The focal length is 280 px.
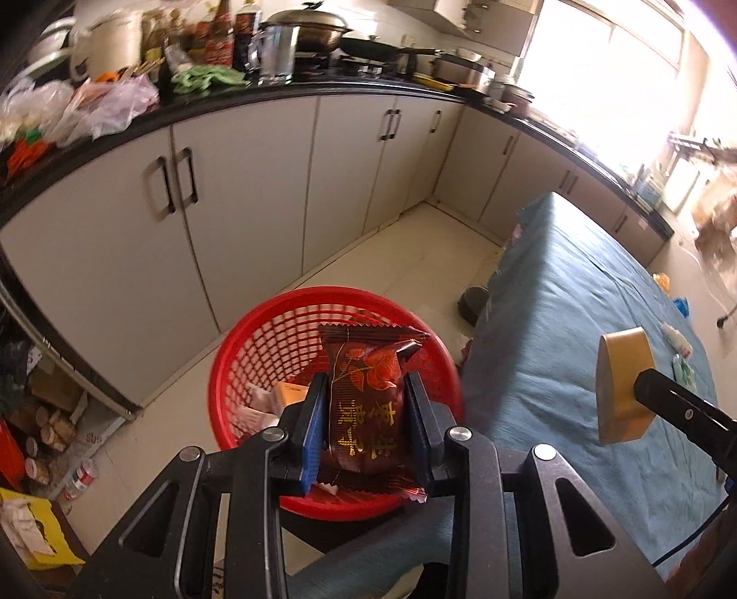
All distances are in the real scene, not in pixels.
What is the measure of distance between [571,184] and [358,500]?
167.2 centimetres

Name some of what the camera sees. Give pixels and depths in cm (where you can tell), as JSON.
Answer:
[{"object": "red mesh basket", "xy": [259, 350]}, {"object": "table", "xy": [576, 323], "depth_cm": 22.1}, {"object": "dark red snack packet", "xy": [363, 406], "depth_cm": 9.8}]

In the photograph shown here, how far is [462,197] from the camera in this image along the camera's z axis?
63.48 inches

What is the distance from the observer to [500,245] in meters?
1.63

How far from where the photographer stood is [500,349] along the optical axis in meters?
0.23

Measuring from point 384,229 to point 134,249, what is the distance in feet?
4.04

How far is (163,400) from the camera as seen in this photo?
2.302 ft

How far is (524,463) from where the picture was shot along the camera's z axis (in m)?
0.06

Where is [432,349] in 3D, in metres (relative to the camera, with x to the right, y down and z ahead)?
(0.061, 0.040, 0.257)

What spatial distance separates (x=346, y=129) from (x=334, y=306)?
699 millimetres

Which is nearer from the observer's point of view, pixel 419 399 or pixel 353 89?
pixel 419 399

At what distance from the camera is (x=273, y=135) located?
1.804 ft

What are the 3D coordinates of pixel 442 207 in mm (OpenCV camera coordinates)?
(496, -649, 1733)

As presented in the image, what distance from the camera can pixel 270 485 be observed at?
60 millimetres

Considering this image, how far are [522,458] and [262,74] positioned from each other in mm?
782

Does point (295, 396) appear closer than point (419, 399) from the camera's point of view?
No

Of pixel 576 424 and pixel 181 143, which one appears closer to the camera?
pixel 576 424

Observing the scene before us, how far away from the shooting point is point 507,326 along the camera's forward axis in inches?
10.00
